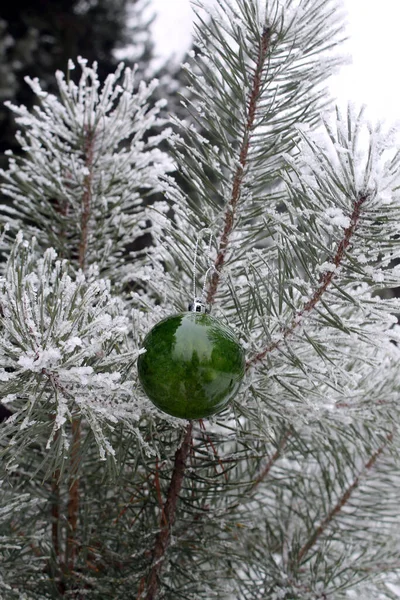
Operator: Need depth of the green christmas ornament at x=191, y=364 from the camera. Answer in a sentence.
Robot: From where the picture was taken, the green christmas ornament at x=191, y=364 is about 48.4 centimeters away.
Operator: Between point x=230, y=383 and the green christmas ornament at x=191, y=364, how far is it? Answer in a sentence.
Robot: Point x=230, y=383 lies at a distance from the green christmas ornament at x=191, y=364 of about 2.8 centimeters.
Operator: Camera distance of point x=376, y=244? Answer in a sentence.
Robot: Along the camera's viewing axis, point x=376, y=244 is 49.2 centimeters out.
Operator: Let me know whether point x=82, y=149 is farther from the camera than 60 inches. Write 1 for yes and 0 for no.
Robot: 0
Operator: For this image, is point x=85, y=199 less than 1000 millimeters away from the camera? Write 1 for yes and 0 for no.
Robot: 1
